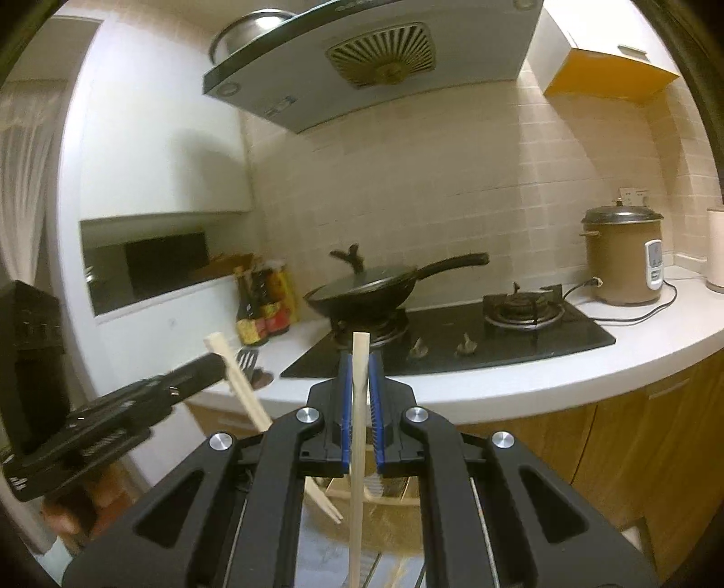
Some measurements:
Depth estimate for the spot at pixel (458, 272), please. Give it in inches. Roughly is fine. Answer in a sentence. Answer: The camera is separated from the spot at pixel (458, 272) by 36 inches.
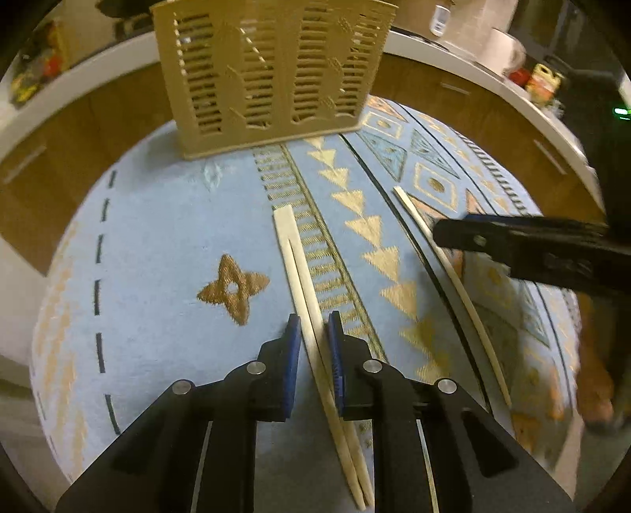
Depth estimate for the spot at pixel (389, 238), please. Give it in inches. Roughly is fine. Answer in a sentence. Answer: The camera is separated from the spot at pixel (389, 238) by 6 inches.
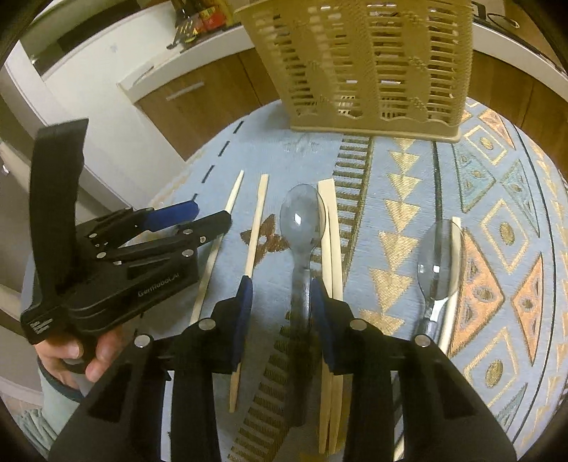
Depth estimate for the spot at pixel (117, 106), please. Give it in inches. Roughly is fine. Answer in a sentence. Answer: The camera is separated from the spot at pixel (117, 106) by 16 inches.
